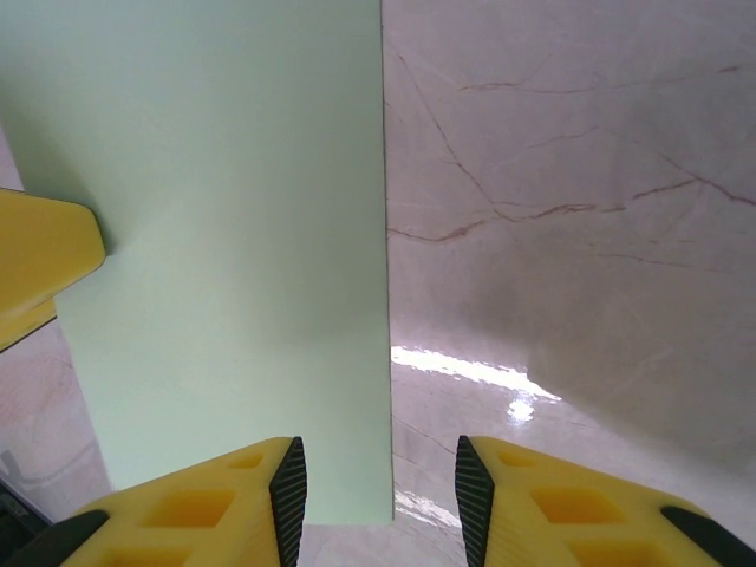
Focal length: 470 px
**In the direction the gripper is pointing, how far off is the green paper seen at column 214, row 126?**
51 millimetres

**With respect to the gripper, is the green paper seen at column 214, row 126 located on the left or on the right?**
Left

